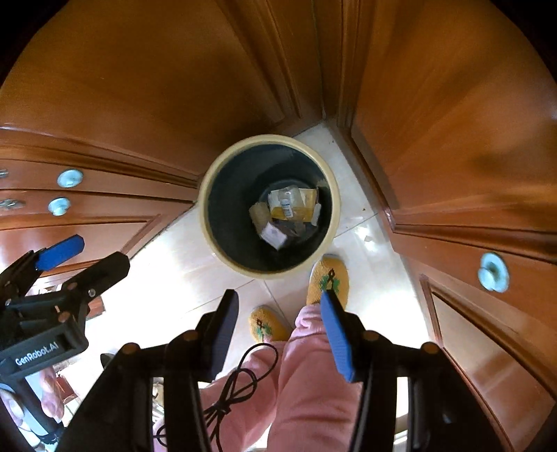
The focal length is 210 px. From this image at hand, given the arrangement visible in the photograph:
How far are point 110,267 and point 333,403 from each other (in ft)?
1.040

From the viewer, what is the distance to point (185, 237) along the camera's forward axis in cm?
63.8

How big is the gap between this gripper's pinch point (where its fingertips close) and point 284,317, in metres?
0.497

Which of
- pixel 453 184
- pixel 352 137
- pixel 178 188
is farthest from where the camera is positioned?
pixel 178 188

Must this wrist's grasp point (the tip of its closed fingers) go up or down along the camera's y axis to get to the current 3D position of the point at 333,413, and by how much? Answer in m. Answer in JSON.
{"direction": "down", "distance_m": 0.210}

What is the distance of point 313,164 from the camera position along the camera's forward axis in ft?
1.117

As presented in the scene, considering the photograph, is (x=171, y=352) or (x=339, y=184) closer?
(x=171, y=352)

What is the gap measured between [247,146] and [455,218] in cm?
31.6

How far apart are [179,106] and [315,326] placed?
0.461 m

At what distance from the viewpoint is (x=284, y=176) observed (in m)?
0.509

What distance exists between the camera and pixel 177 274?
659mm

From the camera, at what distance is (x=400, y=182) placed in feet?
0.833

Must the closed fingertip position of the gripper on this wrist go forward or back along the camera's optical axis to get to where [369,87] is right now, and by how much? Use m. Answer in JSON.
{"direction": "forward", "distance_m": 0.052}

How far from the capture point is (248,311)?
61.0 centimetres

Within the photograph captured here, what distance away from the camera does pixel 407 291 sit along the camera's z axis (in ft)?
1.647

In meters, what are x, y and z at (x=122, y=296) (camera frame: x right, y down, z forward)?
(-0.713, 0.264, 0.748)

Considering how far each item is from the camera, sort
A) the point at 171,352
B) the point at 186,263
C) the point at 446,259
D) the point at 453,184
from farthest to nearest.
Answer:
1. the point at 186,263
2. the point at 446,259
3. the point at 453,184
4. the point at 171,352

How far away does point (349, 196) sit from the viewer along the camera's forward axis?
511 mm

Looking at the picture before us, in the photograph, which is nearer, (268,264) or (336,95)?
(336,95)

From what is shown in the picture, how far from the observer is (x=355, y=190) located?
505mm

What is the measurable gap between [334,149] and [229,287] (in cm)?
48.9

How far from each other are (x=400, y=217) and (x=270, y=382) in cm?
41.4

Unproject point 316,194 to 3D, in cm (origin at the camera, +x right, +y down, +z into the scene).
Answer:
(8.0, -9.4, 45.4)

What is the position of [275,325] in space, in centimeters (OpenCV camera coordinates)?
(-0.9, 24.0, 54.7)

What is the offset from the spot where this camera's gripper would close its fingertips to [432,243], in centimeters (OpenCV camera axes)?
(19.7, -2.9, 9.5)

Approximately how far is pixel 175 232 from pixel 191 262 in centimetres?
11.2

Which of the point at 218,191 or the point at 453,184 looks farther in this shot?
the point at 218,191
